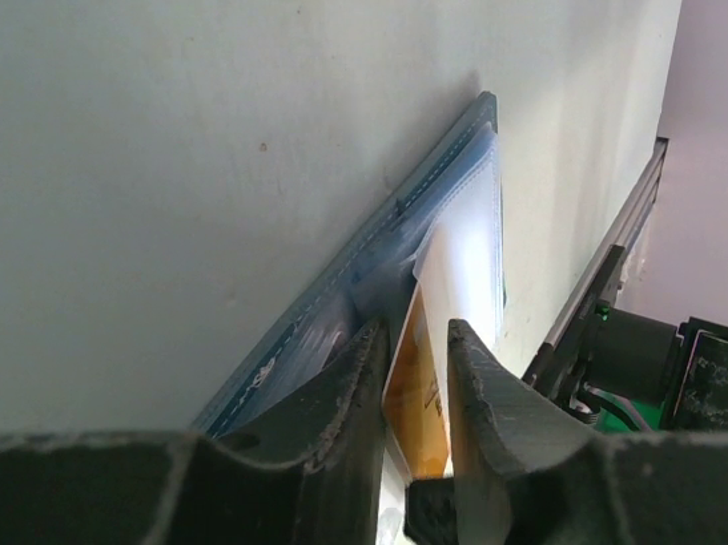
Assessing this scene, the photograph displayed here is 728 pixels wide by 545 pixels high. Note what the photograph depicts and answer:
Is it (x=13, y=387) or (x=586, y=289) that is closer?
(x=13, y=387)

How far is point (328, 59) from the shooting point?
0.117 metres

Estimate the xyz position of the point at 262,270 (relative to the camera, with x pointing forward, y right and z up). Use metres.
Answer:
(0.118, -0.020, 0.000)

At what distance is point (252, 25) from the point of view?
99mm

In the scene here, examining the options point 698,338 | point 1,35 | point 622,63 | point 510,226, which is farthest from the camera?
point 698,338

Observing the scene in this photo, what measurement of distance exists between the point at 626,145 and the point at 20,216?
431 mm

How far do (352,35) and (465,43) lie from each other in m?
0.055

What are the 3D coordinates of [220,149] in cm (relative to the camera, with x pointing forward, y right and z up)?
(10.0, -2.4, 2.1)

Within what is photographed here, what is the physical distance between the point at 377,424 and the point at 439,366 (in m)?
0.055

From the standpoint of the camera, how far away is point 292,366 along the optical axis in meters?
0.123

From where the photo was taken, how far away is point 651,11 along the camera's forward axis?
373mm

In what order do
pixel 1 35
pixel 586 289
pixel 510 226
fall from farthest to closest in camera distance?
1. pixel 586 289
2. pixel 510 226
3. pixel 1 35

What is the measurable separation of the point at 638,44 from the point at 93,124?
0.388 metres

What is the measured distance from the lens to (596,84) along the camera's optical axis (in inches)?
11.86

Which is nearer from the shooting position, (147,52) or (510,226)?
(147,52)

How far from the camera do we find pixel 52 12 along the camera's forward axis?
0.240 ft

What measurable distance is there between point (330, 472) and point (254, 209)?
0.205 ft

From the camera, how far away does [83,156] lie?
0.081 meters

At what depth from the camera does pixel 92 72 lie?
3.12 inches

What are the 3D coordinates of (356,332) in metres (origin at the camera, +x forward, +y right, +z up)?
(0.136, -0.001, -0.014)

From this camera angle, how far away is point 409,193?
14.9 cm

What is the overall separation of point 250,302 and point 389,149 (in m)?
0.054

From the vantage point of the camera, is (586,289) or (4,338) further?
(586,289)
